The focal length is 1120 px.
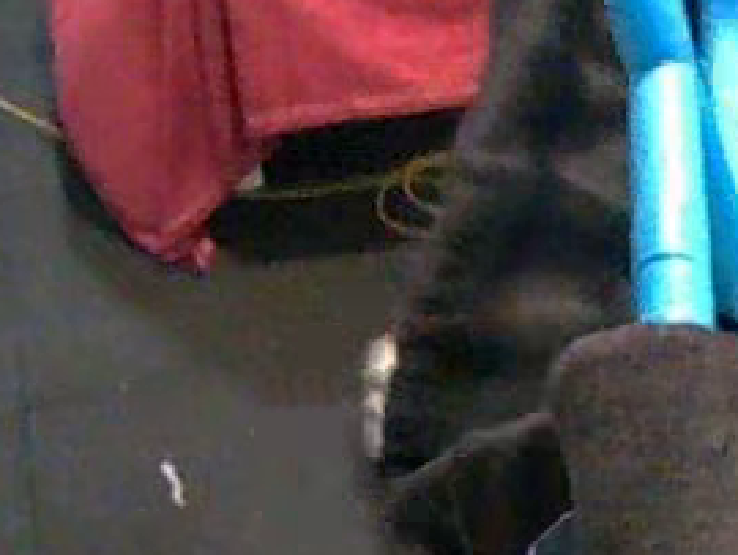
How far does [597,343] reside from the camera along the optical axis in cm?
8.1

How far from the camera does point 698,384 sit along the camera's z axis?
75 millimetres

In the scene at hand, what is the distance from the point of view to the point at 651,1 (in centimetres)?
11.1

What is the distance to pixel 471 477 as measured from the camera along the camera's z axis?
12.0 cm

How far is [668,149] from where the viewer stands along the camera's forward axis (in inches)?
4.12
